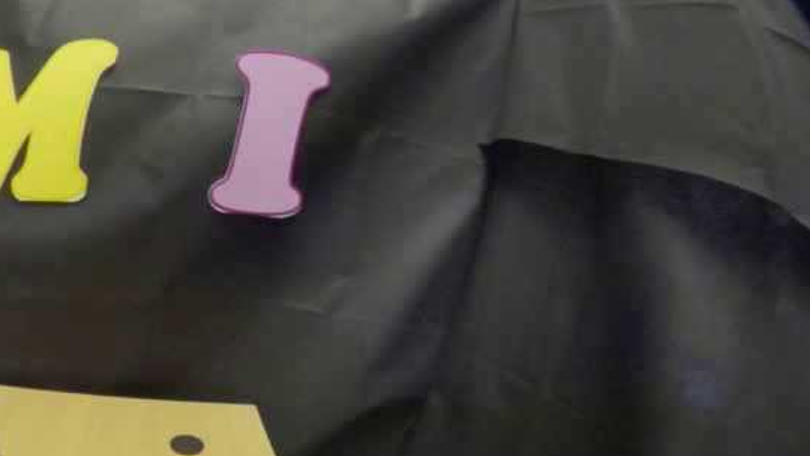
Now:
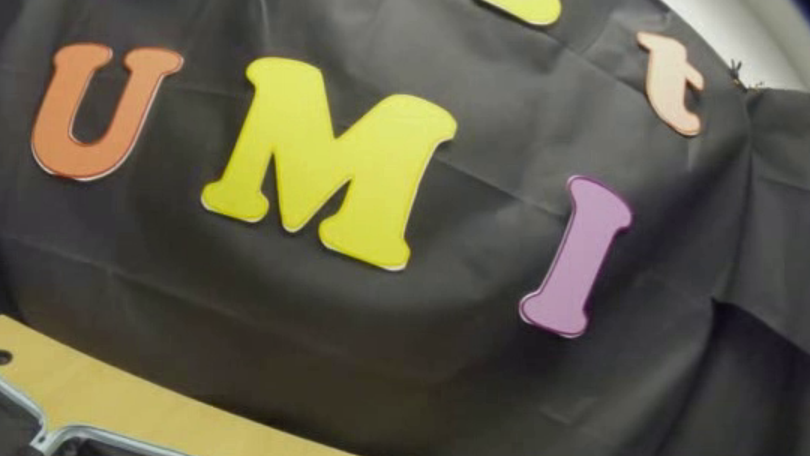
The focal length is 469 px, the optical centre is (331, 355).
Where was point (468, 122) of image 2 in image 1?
[133, 43]
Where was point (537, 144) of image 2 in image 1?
[210, 40]
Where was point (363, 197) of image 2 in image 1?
[41, 143]
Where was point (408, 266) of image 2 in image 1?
[88, 192]
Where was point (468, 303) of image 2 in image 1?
[152, 209]
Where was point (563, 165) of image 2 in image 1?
[238, 50]
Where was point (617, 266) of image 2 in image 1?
[324, 130]
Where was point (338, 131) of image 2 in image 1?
[19, 95]
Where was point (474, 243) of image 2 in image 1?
[148, 150]
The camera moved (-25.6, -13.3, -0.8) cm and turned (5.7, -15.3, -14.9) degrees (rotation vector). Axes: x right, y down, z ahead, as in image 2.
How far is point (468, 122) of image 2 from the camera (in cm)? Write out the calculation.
Match in image 1: (133, 43)
Lens distortion: too large to triangulate
Estimated depth ~ 70.0 cm
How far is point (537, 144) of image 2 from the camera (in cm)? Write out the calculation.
Match in image 1: (210, 40)
Lens distortion: too large to triangulate
Estimated depth ~ 70.6 cm
